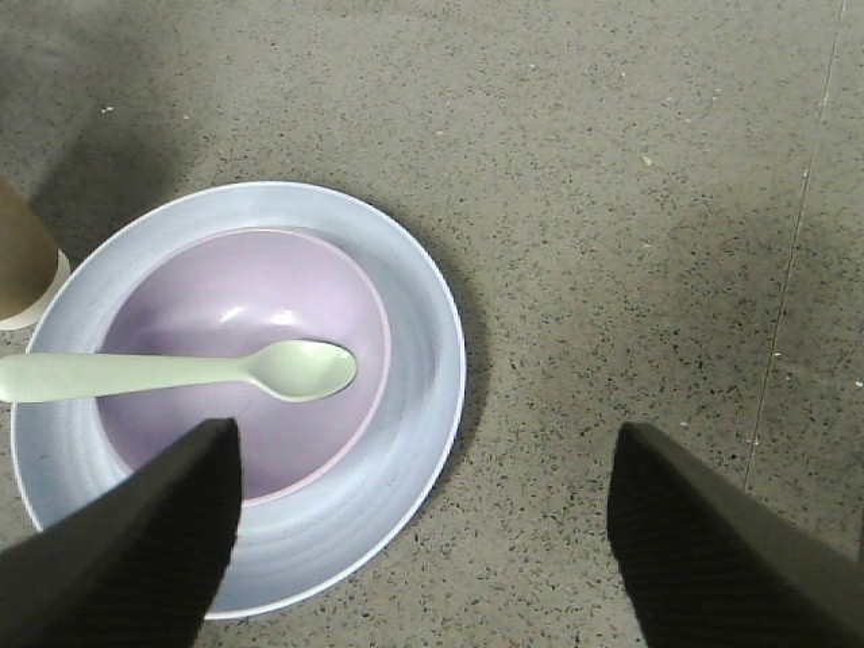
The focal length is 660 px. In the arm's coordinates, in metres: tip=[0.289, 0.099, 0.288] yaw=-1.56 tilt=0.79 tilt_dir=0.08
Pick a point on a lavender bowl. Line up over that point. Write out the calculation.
Lavender bowl: pixel (240, 290)
Going straight down, the gripper lands at: (448, 551)
Gap right in the picture: about -0.112 m
Gap up in the picture: about 0.128 m
Picture right, in the arm's axes = (cos(yaw), sin(yaw)) = (cos(-1.56), sin(-1.56)) = (0.011, -1.000)
Picture up, in the arm's axes = (-sin(yaw), cos(yaw)) = (1.000, 0.011)
Move = gap right * picture right + gap up * picture up = -0.112 * (0.011, -1.000) + 0.128 * (1.000, 0.011) = (0.127, 0.113) m
Goal = tip + move = (0.289, 0.099) + (0.127, 0.113) = (0.416, 0.212) m
Length of the move = sqrt(0.127^2 + 0.113^2) = 0.170 m
Lined up before moving (within 0.02 m)? 0.170 >= 0.02, so no
